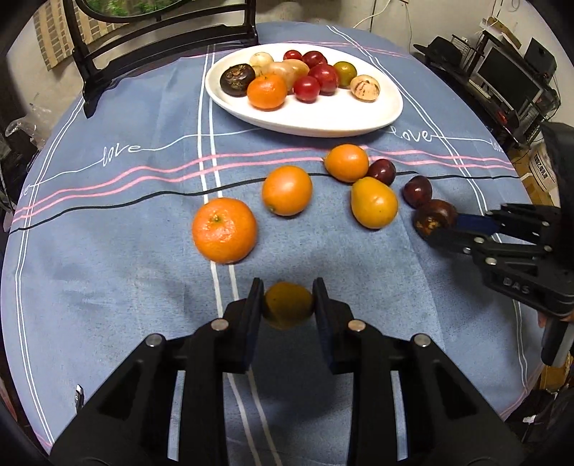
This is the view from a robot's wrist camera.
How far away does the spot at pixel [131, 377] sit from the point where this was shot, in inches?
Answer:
1.8 inches
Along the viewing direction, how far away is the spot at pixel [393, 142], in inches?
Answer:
8.8 inches
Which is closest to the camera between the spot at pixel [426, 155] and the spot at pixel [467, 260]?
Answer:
the spot at pixel [467, 260]
